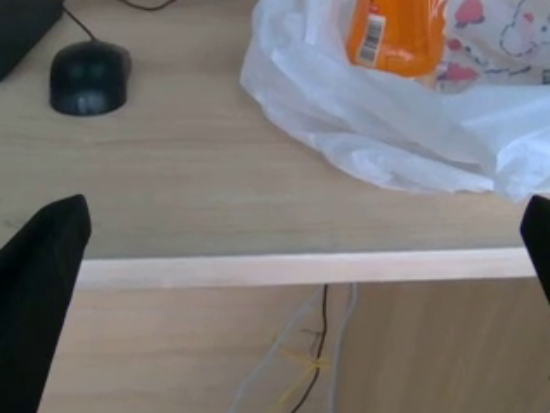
In the depth comparison of point (103, 320) and the shopping bag @ (497, 104), the closer one is the shopping bag @ (497, 104).
The picture puts point (545, 111) at a depth of 22.6 cm.
The segment joining the shopping bag @ (497, 104) and point (205, 117) has a length of 20.4 cm.
